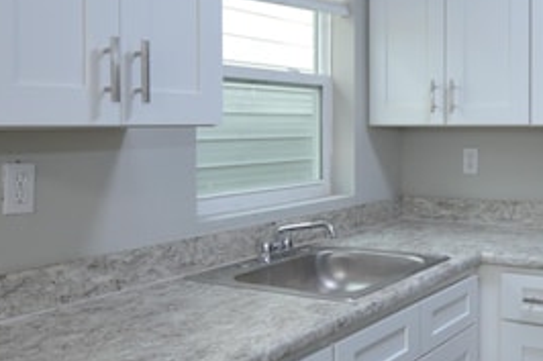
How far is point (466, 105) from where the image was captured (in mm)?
2596

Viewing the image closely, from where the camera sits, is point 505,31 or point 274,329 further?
point 505,31

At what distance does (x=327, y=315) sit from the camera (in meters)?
1.55

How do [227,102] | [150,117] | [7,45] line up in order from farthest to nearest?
1. [227,102]
2. [150,117]
3. [7,45]

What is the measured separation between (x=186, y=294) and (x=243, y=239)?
48 centimetres

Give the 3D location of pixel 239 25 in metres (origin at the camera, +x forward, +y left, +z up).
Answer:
(2.42, 0.10, 0.55)

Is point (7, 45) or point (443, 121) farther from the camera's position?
point (443, 121)

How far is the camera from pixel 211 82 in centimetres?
173

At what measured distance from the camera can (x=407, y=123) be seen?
2763 millimetres

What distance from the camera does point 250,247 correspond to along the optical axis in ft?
7.63

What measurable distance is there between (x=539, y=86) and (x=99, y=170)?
156 centimetres

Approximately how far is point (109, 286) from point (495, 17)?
166cm

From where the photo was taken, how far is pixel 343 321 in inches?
61.2

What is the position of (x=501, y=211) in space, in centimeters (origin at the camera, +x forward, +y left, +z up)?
(283, -100, -14)

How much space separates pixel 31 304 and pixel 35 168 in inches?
12.5

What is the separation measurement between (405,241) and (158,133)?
99 centimetres

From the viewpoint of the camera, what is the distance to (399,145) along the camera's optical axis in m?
3.14

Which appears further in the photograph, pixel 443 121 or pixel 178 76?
pixel 443 121

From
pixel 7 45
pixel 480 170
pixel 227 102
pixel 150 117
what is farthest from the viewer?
pixel 480 170

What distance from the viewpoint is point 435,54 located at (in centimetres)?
266

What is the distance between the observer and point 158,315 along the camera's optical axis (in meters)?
1.66

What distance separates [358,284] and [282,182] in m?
0.56

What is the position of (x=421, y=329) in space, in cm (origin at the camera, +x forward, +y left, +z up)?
(191, -43, -43)
